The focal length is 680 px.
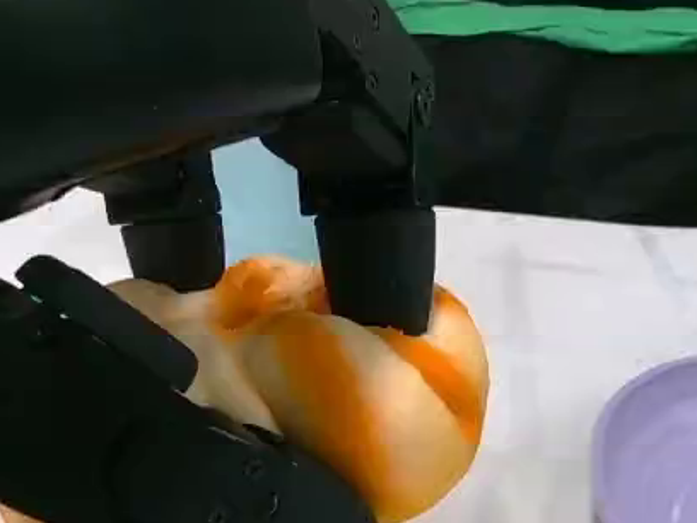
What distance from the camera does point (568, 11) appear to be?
2.333ft

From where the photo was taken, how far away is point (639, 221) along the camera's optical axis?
0.674m

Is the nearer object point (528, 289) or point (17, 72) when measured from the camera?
point (17, 72)

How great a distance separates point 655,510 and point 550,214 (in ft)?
1.660

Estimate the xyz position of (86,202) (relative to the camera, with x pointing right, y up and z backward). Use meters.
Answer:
(-0.183, 0.041, -0.467)

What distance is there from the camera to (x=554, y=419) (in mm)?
265

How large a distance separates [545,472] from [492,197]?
489 mm

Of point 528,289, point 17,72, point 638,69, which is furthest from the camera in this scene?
point 638,69

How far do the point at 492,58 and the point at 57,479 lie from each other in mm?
648

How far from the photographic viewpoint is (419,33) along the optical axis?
2.192ft

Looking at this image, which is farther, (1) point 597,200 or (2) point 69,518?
(1) point 597,200

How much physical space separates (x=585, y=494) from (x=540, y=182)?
1.633ft

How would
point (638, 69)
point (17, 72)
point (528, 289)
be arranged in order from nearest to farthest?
point (17, 72), point (528, 289), point (638, 69)

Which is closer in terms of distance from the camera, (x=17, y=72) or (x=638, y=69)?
(x=17, y=72)

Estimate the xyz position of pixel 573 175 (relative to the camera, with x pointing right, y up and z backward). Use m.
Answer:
(0.223, 0.086, -0.676)

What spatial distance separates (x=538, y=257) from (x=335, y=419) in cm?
32.4

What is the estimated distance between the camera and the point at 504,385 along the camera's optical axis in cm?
28.5

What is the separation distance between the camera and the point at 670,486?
221 mm

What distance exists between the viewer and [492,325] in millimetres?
331

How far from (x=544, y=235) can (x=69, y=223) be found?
0.308 meters

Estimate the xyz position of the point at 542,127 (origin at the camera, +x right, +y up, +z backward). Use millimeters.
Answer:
(190, 132, -670)

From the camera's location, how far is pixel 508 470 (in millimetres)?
236

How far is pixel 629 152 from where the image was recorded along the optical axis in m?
0.657
